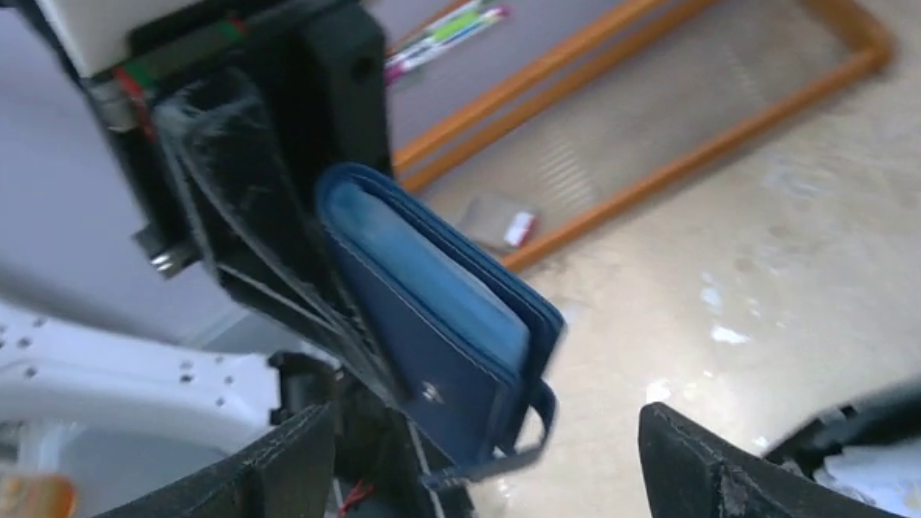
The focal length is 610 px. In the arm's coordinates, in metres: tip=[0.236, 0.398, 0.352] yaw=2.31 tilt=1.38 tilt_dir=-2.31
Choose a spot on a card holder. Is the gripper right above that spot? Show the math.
Card holder: at (470, 335)
Going straight down, the gripper lands at: (499, 422)
Gap right in the picture ≈ 0.001 m
Gap up in the picture ≈ 0.016 m
Picture right, in the arm's axes = (cos(yaw), sin(yaw)) = (cos(2.31), sin(2.31)) = (-0.674, 0.739)
Picture up, in the arm's axes = (-sin(yaw), cos(yaw)) = (-0.739, -0.674)
Move = gap right × picture right + gap up × picture up = 0.001 × (-0.674, 0.739) + 0.016 × (-0.739, -0.674) = (-0.012, -0.010) m
Target = tip + move = (0.236, 0.398) + (-0.012, -0.010) = (0.224, 0.388) m
Length of the move = √((-0.012)² + (-0.010)²) = 0.016 m
Lined up (within 0.02 m)? 0.016 < 0.02, so yes
